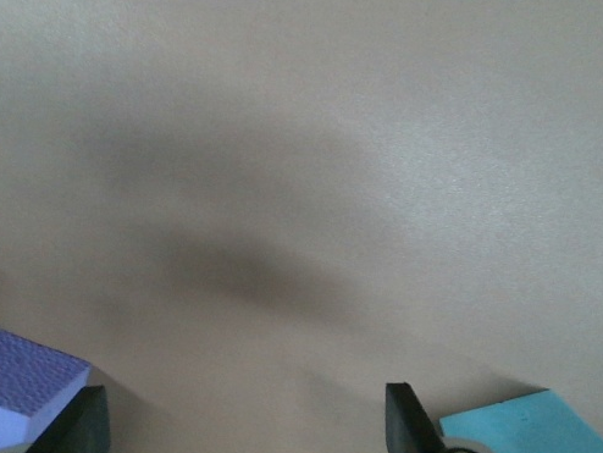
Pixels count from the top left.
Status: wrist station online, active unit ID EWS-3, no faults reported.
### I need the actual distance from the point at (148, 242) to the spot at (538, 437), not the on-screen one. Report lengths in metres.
0.208 m.

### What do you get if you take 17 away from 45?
Taking 17 away from 45 leaves 28.

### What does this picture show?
A mostly bare, slightly shiny beige-grey surface with a purple block at the lower left, a teal block at the lower right, and dark gripper tips at the bottom edge.

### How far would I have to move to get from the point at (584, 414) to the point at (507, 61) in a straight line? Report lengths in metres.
0.183 m.

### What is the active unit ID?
EWS-3

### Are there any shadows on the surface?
Yes, there are

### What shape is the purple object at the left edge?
Block-like, with flat sides

